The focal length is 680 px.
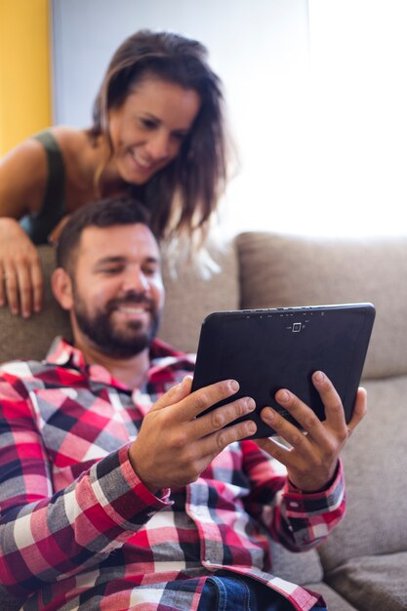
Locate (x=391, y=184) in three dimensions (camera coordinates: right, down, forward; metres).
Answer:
(0.73, -0.47, 2.64)

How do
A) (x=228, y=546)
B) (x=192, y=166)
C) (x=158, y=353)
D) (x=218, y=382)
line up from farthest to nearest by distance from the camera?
(x=192, y=166) > (x=158, y=353) > (x=228, y=546) > (x=218, y=382)

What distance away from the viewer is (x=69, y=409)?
43.0 inches

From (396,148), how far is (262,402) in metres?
2.05

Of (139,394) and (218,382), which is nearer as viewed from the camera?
(218,382)

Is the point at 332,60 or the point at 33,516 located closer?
the point at 33,516

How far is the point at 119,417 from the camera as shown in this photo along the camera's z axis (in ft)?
3.67

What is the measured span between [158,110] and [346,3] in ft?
5.06

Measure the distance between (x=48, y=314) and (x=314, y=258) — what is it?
0.63 meters

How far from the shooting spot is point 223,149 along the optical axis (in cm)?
167

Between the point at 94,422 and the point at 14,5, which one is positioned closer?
the point at 94,422

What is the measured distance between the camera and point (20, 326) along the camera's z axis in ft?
4.35

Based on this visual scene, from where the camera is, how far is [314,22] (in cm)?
276

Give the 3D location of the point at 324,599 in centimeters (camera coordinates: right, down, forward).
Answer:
(19, 46, 106)

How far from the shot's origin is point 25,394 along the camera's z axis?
3.58 feet

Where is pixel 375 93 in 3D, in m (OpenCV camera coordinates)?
(0.67, -0.83, 2.64)

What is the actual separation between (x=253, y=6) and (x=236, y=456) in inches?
85.1

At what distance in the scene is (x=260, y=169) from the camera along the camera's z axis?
273 cm

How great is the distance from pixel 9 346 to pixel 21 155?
47 centimetres

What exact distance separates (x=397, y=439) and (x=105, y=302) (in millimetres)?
699

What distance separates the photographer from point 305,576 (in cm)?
122

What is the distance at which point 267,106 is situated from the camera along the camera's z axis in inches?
108

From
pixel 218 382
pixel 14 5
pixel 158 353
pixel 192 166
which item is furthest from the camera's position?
pixel 14 5
